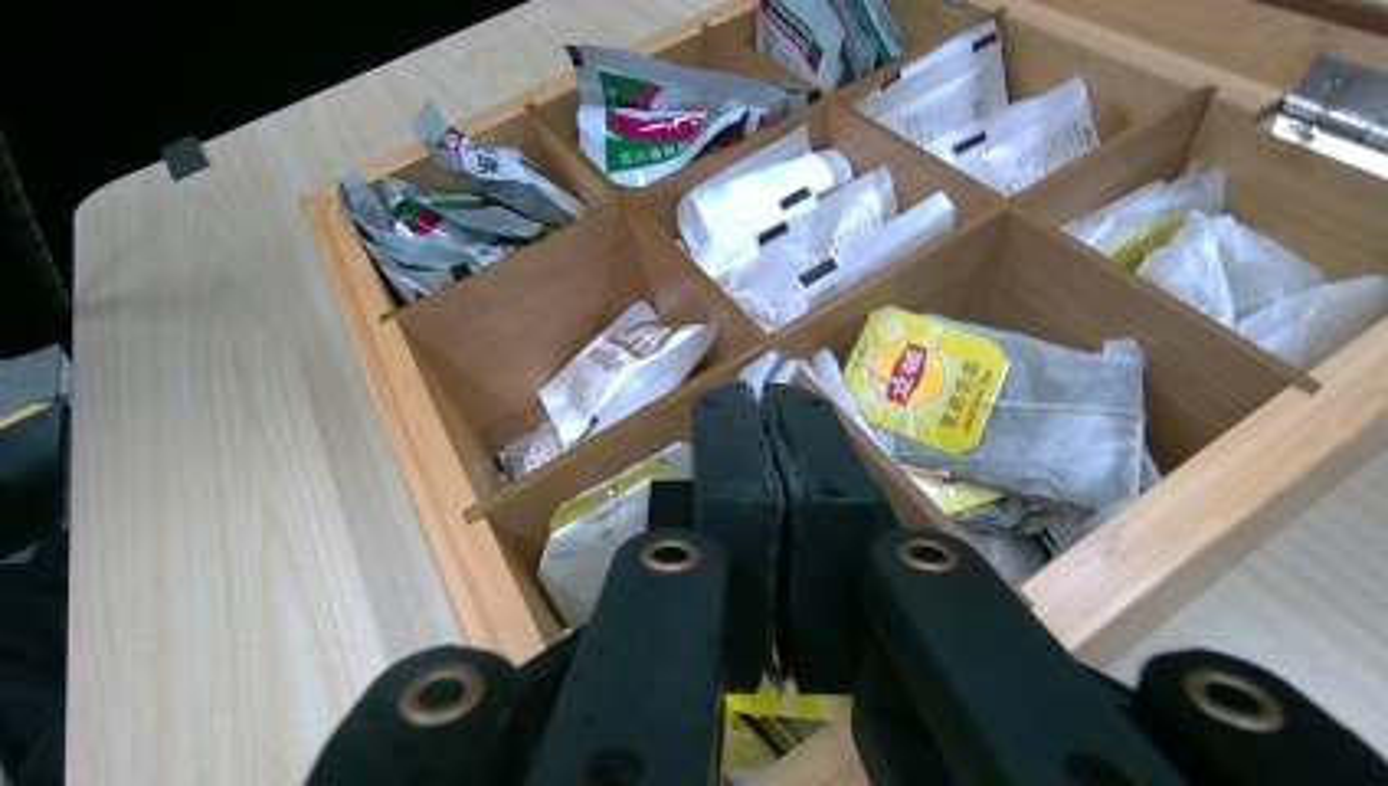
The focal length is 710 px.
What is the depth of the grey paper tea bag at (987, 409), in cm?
14.2
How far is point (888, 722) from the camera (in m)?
0.070
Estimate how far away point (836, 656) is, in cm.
7.9
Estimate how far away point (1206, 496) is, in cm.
11.7
